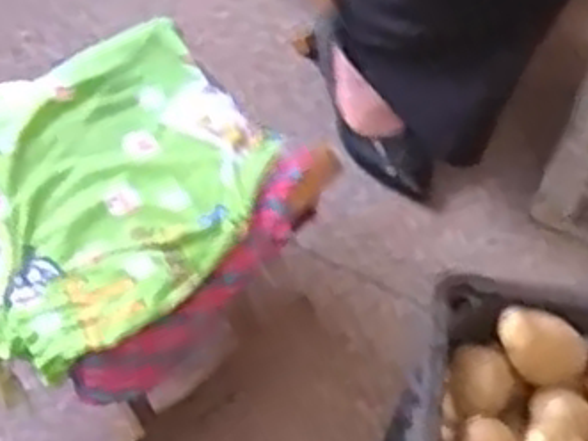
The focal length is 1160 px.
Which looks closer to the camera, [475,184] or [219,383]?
[219,383]

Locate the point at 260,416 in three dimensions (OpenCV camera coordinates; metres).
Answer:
(-0.031, 0.181, 1.070)

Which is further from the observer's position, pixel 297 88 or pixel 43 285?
pixel 297 88

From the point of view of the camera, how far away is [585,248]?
128.3 cm

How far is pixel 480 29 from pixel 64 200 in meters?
0.438

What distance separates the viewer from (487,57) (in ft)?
3.733

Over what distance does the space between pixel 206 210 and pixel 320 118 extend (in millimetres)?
416

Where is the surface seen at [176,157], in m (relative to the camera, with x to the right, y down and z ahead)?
(-0.098, -0.053, 0.971)

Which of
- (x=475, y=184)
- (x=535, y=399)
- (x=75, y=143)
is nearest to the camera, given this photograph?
(x=535, y=399)

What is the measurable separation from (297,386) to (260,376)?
0.036 m

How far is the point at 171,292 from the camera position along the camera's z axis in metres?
0.880

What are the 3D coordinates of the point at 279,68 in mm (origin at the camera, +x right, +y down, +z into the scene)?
(-17, -174, 1347)

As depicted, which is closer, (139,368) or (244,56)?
(139,368)

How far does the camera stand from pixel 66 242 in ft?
2.983

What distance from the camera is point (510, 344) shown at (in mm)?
837

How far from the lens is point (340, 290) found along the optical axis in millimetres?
1197

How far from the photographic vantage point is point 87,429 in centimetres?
106.3

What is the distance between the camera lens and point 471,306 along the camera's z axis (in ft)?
2.835

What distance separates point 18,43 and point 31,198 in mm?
485

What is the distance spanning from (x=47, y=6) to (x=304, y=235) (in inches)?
18.14

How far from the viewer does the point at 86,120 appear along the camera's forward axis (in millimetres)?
993

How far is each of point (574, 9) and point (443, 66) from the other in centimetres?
29.6

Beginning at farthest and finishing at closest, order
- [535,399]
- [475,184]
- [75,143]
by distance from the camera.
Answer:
[475,184]
[75,143]
[535,399]
